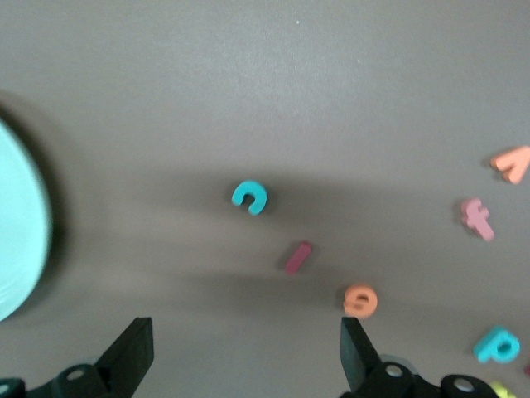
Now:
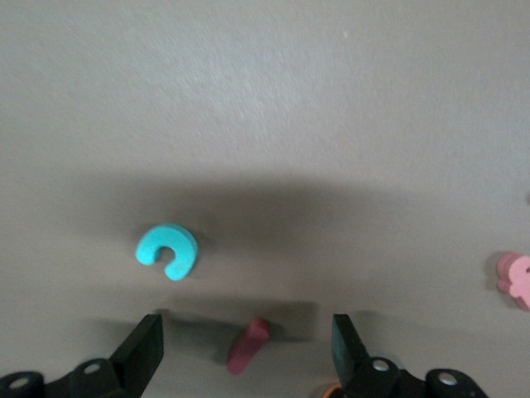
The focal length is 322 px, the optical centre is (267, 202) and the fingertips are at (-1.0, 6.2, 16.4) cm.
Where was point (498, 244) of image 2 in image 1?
[461, 192]
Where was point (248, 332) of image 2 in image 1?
[297, 249]
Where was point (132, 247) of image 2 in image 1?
[229, 195]
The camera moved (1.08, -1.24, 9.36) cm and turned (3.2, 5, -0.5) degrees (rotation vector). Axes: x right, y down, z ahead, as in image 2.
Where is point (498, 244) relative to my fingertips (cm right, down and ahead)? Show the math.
Match in image 1: (461, 192)
Lens distortion: small
Without the rotation = (461, 192) rotated by (-3.2, -5, 0.5) degrees = (425, 212)
Parallax in x = 425 − 498 = -73 px
Pixels from centre = 425 − 267 = 158 px
Depth = (focal length × move right − pixels from centre × move ahead) / parallax = (322 × 1.08 − 158 × 9.36) / (-73) = (347.76 − 1478.88) / (-73) = -1131.12 / (-73) = 15.5 cm
Right of the camera ≈ 11.3 cm
Down from the camera ≈ 2.0 cm
From the fingertips = (right, down, depth) − fingertips = (11.3, 2.0, 15.5) − (-1.0, 6.2, 16.4) = (12.3, -4.2, -0.9) cm
Between the fingers? no
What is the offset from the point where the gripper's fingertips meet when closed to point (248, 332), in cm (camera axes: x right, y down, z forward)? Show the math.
Match in image 1: (297, 249)
Lens distortion: small
Without the rotation = (297, 249) rotated by (-3.2, -5, 0.5) degrees = (268, 267)
Parallax in y = 267 − 332 = -65 px
Pixels from centre = 267 − 202 = 65 px
Depth = (focal length × move down − pixels from centre × move ahead) / parallax = (322 × (-1.24) − 65 × 9.36) / (-65) = (-399.28 − 608.4) / (-65) = -1007.68 / (-65) = 15.5 cm
Right of the camera = (x − centre x) × depth / focal length = (248 − 267) × 15.5 / 322 = -0.9 cm
Down from the camera = (y − centre y) × depth / focal length = (332 − 202) × 15.5 / 322 = 6.3 cm
From the fingertips = (right, down, depth) − fingertips = (-0.9, 6.3, 15.5) − (-1.0, 6.2, 16.4) = (0.1, 0.1, -0.9) cm
Between the fingers? yes
